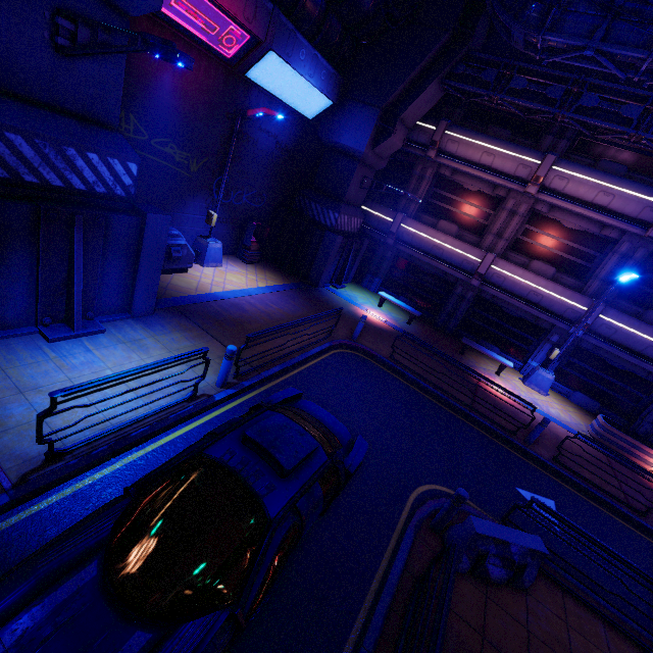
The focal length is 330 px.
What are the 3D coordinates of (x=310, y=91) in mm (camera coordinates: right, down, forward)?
(-655, -9741, 13523)

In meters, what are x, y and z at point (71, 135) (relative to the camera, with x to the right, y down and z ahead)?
(-4.79, -3.60, 6.15)

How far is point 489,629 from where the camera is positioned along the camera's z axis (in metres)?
5.06

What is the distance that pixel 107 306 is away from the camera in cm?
795

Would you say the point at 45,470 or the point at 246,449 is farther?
the point at 45,470

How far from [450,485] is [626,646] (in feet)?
11.8

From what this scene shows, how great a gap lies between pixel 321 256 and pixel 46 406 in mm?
12436

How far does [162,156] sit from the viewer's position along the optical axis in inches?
428

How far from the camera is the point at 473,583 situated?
5633 mm

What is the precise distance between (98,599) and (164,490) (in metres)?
0.99

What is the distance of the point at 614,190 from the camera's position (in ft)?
43.8

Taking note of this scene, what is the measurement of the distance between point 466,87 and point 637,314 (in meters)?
12.3

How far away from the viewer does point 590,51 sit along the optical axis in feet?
26.2

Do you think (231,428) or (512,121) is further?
(512,121)

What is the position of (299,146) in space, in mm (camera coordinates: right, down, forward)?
(-1312, -8739, 15844)

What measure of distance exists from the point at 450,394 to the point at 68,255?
11.5 m

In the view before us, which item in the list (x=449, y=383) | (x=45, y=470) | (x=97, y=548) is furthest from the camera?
(x=449, y=383)

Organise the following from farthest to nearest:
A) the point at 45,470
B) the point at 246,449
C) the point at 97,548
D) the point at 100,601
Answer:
the point at 45,470 → the point at 246,449 → the point at 97,548 → the point at 100,601

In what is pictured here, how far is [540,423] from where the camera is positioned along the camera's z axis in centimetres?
1038

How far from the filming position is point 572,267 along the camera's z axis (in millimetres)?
15500

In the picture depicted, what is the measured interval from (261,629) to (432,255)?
16.9 m

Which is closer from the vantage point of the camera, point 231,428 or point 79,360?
point 231,428

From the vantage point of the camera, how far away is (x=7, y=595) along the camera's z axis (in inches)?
108
